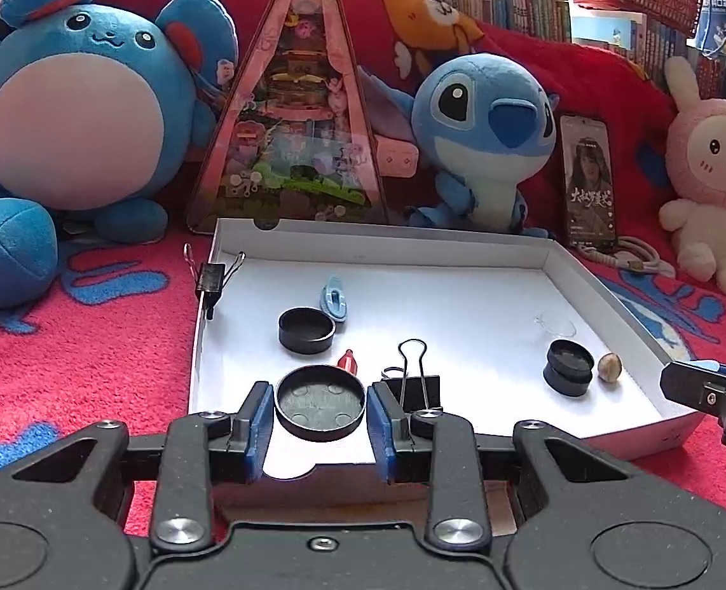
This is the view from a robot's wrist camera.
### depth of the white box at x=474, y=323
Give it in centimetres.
33.5 cm.

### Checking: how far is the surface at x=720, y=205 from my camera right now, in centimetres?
47.7 cm.

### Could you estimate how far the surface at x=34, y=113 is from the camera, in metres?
0.261 m.

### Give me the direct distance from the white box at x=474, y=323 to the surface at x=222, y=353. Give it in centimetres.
17.7 cm.

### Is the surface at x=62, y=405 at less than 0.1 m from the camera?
No.

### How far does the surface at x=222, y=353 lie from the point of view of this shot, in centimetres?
25.7 cm.

